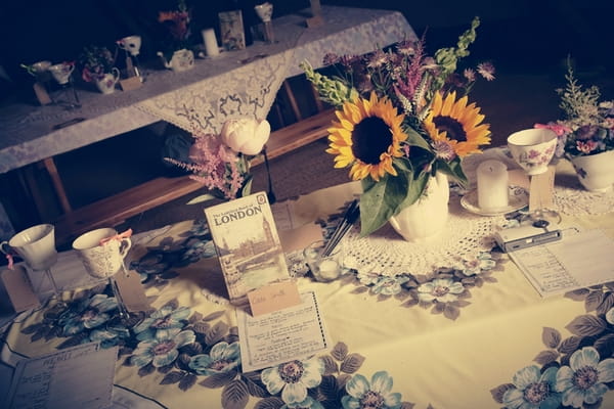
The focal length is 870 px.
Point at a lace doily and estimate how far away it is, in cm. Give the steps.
Pixel: (423, 256)
Endpoints: (345, 260), (502, 223)
Apparent size = √((502 − 345)² + (260 − 223)²) = 161 px
True size ≈ 28.3 cm
Distance = focal length × true size ÷ apparent size = 870 × 28.3 ÷ 161 = 152.9 cm
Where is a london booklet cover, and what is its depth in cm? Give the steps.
Pixel: (247, 244)
Endpoints: (237, 198), (256, 288)
Apparent size = √((256 − 237)² + (288 − 198)²) = 92 px
True size ≈ 15.5 cm
Distance = focal length × true size ÷ apparent size = 870 × 15.5 ÷ 92 = 146.6 cm
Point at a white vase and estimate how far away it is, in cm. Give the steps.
Pixel: (425, 213)
Endpoints: (405, 239), (447, 178)
Apparent size = √((447 − 405)² + (239 − 178)²) = 74 px
True size ≈ 12.8 cm
Distance = focal length × true size ÷ apparent size = 870 × 12.8 ÷ 74 = 150.5 cm
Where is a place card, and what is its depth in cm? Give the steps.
Pixel: (281, 334)
Endpoints: (240, 348), (323, 321)
Apparent size = √((323 − 240)² + (348 − 321)²) = 87 px
True size ≈ 13.9 cm
Distance = focal length × true size ÷ apparent size = 870 × 13.9 ÷ 87 = 139.0 cm
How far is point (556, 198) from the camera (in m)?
1.590
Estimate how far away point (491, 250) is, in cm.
148.9
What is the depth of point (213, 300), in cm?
151.8
